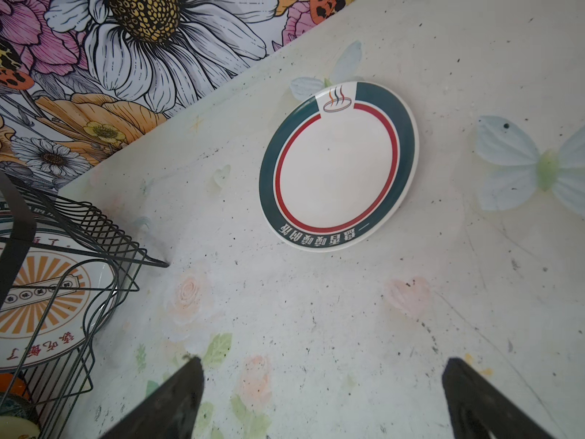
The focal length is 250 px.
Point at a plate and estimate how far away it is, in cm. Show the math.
Pixel: (342, 153)
Edge pixels: (272, 228), (405, 104)
Size in pixels = √((405 - 272)² + (228 - 104)²) = 182 px
Real size ≈ 17.7 cm
Depth = focal length × real size / size in pixels = 250 × 17.7 / 182 = 24.3 cm
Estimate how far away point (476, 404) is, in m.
0.073
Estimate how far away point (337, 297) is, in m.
0.236
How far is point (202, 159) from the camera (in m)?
0.390
